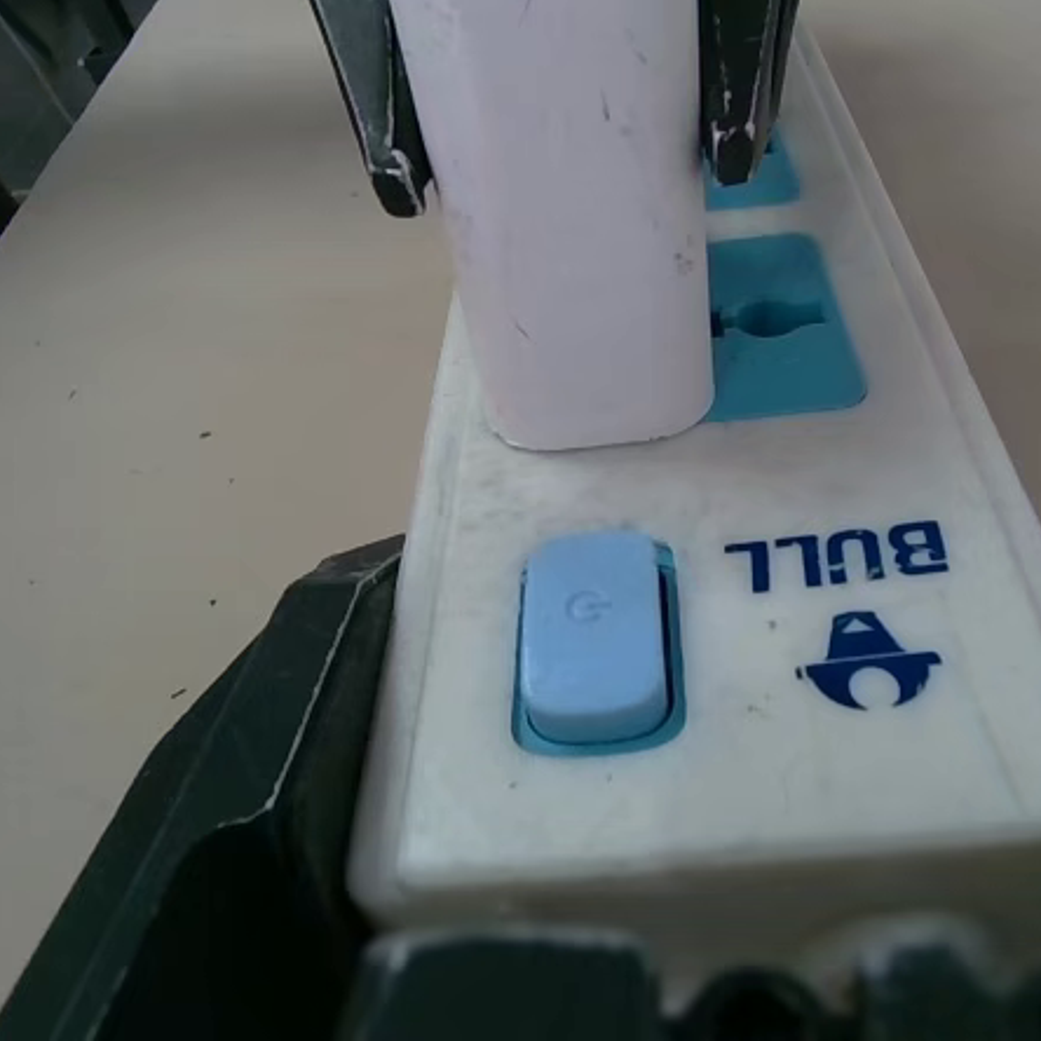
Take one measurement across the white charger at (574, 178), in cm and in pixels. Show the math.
Real size ≈ 2.2 cm
Endpoints: (436, 184), (701, 174)
Size in the image = √((701 − 436)² + (184 − 174)²) = 265 px
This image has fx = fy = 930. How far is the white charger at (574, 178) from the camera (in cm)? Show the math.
Depth = focal length × real size ÷ size in the image = 930 × 2.2 ÷ 265 = 7.7 cm
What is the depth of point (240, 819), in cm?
5.7
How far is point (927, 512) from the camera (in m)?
0.080
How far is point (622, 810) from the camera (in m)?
0.064
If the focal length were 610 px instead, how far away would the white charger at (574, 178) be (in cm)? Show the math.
Depth = focal length × real size ÷ size in the image = 610 × 2.2 ÷ 265 = 5.1 cm
